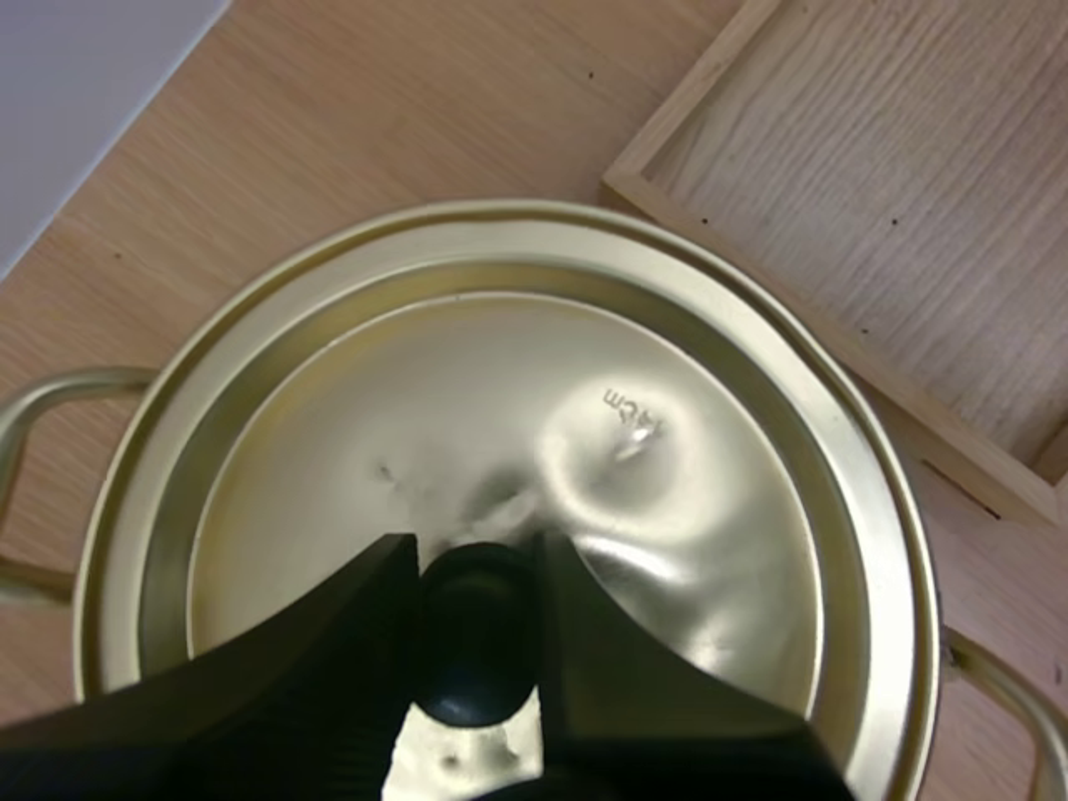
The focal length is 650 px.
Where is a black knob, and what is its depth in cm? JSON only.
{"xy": [476, 641], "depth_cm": 11.5}
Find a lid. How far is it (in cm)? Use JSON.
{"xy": [668, 503], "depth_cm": 13.5}
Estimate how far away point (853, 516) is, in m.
0.127
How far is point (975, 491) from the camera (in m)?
0.195
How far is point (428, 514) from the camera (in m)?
0.139
